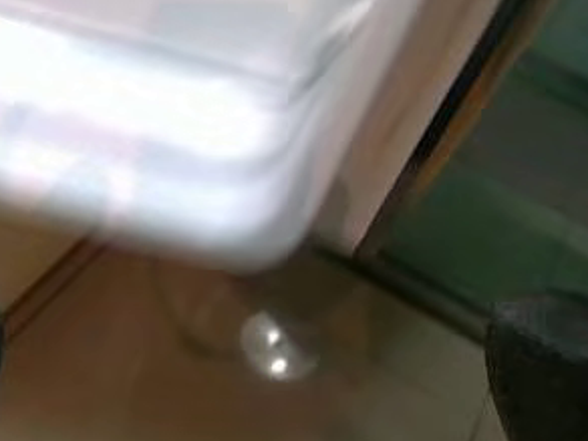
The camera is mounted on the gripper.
> Of the spot at pixel <508, 425> and the spot at pixel <331, 393>, which lies nearer to the camera? Tell me briefly.
The spot at pixel <508, 425> is the nearer one.
> Of the spot at pixel <77, 425> and the spot at pixel <502, 321>, which lies nearer to the camera? Tell me briefly.
The spot at pixel <502, 321> is the nearer one.
> Of the spot at pixel <536, 401> and the spot at pixel <246, 389>, which lies nearer to the camera? Tell me briefly.
The spot at pixel <536, 401> is the nearer one.
